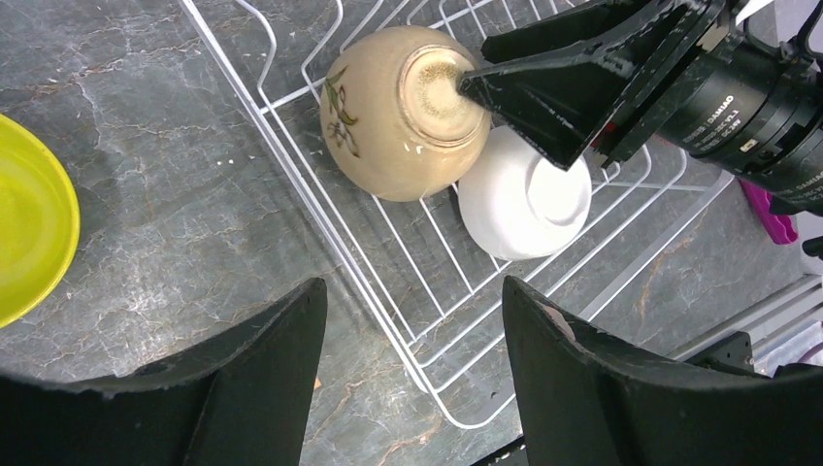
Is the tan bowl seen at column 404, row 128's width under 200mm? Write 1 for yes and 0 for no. 1
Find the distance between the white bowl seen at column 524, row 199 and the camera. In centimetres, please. 28.9cm
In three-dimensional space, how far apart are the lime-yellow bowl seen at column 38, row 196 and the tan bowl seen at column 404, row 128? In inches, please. 8.1in
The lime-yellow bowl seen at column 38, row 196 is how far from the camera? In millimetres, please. 230mm
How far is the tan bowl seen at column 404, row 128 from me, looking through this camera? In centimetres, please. 23.2cm
